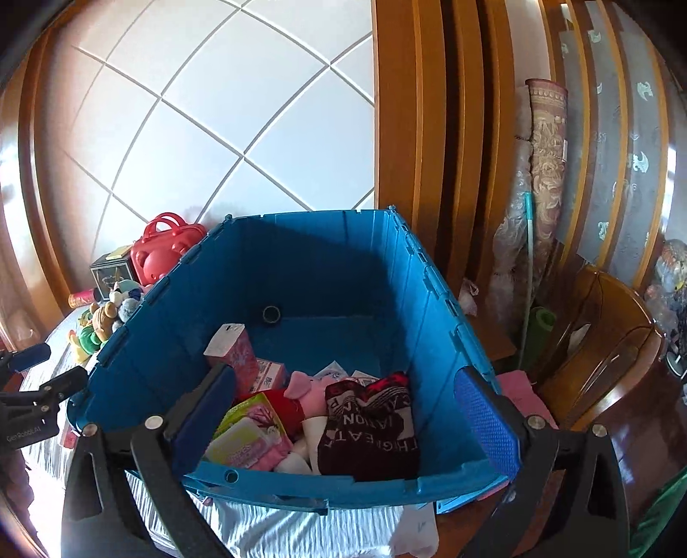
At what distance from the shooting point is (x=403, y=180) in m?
0.770

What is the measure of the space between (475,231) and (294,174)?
0.684m

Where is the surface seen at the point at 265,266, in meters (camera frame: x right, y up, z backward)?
(-0.200, 0.061, -0.658)

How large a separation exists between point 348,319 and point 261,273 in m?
0.264

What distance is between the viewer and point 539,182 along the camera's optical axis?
30.11 inches

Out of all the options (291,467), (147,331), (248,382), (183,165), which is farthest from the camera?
(183,165)

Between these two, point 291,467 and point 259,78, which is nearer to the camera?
point 291,467

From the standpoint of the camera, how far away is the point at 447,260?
92.5 cm

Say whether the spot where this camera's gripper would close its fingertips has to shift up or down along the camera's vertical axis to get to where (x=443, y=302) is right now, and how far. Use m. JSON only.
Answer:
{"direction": "up", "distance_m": 0.023}

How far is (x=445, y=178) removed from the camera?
0.760 meters

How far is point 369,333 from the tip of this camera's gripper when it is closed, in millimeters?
554

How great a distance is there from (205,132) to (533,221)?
125.6 centimetres

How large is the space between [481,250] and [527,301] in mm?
354

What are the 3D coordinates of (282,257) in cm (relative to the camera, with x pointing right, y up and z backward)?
(-15.2, 8.3, -64.6)

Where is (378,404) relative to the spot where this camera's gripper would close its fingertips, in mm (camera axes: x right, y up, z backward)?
(50, -125, -219)

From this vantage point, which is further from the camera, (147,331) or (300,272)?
(300,272)

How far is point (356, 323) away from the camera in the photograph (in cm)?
70.8

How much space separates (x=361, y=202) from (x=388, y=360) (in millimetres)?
599

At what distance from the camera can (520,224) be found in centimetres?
83.2

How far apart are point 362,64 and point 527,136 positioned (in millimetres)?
666

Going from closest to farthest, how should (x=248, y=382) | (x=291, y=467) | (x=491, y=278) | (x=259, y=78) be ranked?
(x=291, y=467) → (x=248, y=382) → (x=259, y=78) → (x=491, y=278)

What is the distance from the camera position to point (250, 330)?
2.133 ft

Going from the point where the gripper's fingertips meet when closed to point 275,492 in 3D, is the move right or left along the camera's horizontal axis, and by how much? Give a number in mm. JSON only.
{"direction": "left", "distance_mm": 44}

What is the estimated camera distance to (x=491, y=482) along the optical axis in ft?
0.404

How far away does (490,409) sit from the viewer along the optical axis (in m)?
0.076

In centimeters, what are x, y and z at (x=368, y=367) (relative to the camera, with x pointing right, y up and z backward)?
(5.7, -17.4, -58.0)

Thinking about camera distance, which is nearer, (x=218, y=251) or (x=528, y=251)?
(x=218, y=251)
